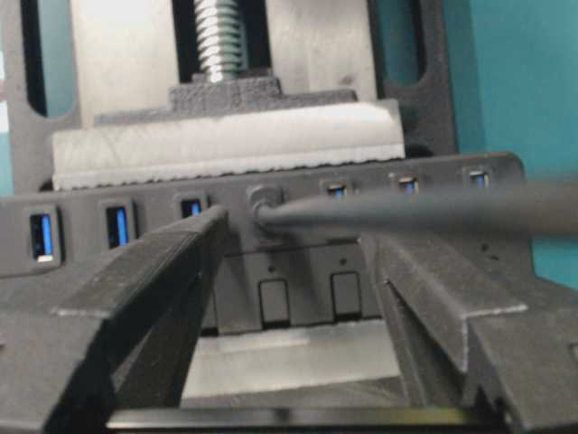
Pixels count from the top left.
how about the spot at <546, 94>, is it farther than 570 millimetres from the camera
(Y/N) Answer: N
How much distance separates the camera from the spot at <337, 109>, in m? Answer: 0.172 metres
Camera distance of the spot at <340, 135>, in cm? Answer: 17.1 centimetres
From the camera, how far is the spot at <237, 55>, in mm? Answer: 183 millimetres
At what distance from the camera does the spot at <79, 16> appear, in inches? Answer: 7.6 inches
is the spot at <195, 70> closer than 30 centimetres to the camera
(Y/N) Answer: Y
